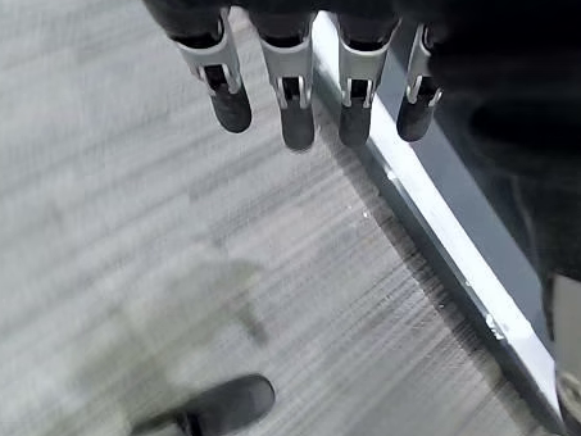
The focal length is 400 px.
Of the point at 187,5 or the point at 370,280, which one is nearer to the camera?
the point at 187,5

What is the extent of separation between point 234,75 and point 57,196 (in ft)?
1.607

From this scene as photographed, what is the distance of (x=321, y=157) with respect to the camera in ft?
2.024

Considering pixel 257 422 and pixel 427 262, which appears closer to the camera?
pixel 257 422

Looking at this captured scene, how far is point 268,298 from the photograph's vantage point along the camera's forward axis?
570mm

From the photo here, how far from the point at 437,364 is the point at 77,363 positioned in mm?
487

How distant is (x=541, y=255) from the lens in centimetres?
6.7

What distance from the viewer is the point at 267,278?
0.574 meters

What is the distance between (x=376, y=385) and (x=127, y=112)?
521mm

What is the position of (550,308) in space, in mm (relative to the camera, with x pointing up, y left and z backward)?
(-18, -50, -72)

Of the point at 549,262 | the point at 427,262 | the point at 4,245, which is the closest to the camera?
the point at 549,262

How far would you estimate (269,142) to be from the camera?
60.8 cm

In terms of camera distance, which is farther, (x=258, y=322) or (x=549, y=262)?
(x=258, y=322)

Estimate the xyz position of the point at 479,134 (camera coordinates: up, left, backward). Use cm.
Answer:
(1.4, -3.1, -6.3)

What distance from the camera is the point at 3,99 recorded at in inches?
22.37

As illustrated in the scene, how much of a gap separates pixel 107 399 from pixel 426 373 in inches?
16.93

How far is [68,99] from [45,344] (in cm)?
31.5

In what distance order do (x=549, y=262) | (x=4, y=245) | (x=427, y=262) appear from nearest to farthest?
(x=549, y=262)
(x=4, y=245)
(x=427, y=262)

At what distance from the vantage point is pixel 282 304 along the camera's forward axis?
1.875ft

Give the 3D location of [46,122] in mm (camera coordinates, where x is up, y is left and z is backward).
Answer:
(125, 313, -571)

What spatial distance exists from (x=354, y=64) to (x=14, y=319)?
0.539 m

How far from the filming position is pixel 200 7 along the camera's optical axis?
85 millimetres

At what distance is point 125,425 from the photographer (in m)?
0.519
